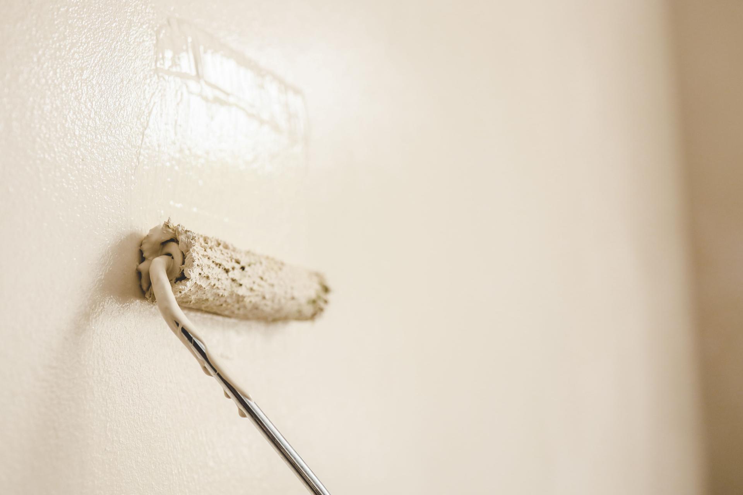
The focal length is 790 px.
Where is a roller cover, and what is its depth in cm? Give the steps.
Location: (233, 278)
Opposite edges: (142, 251), (324, 305)
Span in the image = sqrt((324 - 142)^2 + (305 - 251)^2) = 190 px
True span: about 14.5 cm
Depth = focal length * true span / span in the image = 790 * 14.5 / 190 = 60.3 cm
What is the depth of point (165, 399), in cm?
58.9
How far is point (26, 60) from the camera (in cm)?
51.4
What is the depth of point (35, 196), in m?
0.513
